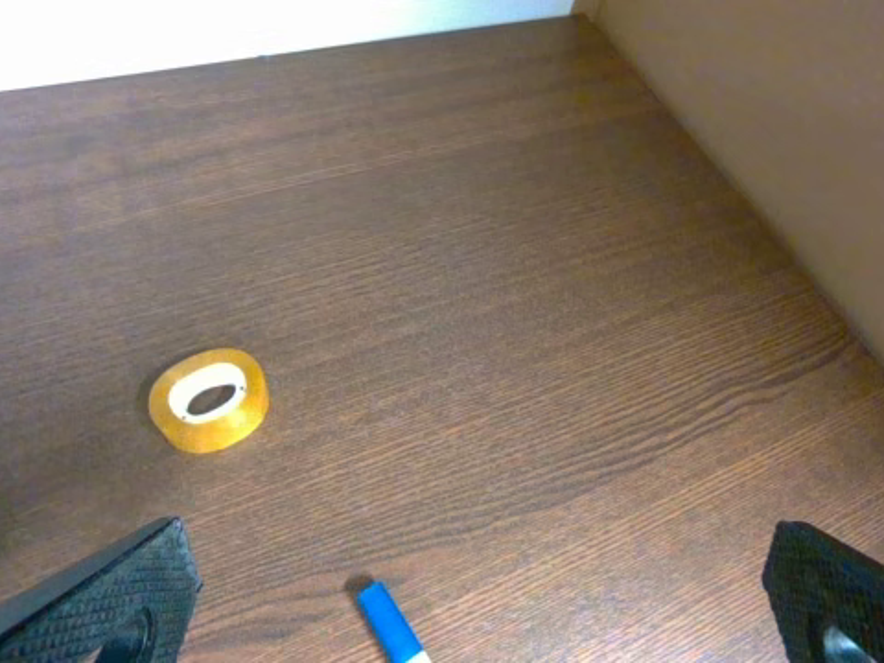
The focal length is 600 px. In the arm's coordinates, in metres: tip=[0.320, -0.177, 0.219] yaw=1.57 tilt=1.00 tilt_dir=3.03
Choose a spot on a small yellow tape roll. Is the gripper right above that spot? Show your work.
Small yellow tape roll: pixel (205, 431)
Where the gripper would land: (401, 653)
Offset right in the image ≈ -0.111 m
Offset up in the image ≈ 0.100 m
Image right, in the arm's axes = (cos(yaw), sin(yaw)) = (cos(1.57), sin(1.57)) = (0.001, 1.000)
Image up, in the arm's axes = (-sin(yaw), cos(yaw)) = (-1.000, 0.001)
Move = offset right * image right + offset up * image up = -0.111 * (0.001, 1.000) + 0.100 * (-1.000, 0.001) = (-0.100, -0.111) m
New position = tip + move = (0.320, -0.177) + (-0.100, -0.111) = (0.220, -0.288) m
Length of the move = sqrt((-0.100)^2 + (-0.111)^2) = 0.149 m
Lined up (within 0.02 m)? 0.149 >= 0.02, so no
